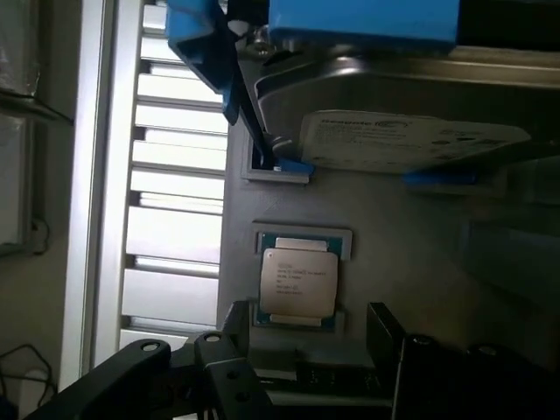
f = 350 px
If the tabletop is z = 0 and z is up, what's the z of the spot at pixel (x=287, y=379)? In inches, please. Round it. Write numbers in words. One inch.
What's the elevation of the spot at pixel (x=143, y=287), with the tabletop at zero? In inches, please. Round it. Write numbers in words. Zero inches.
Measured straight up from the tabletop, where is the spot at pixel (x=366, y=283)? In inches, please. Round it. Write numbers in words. Zero inches.
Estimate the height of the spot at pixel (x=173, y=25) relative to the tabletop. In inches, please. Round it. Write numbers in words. Six inches.
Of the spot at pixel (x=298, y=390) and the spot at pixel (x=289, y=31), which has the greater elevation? The spot at pixel (x=289, y=31).
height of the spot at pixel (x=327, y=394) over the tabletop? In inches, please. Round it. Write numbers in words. One inch.
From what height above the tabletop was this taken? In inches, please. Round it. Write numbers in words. Eight inches.
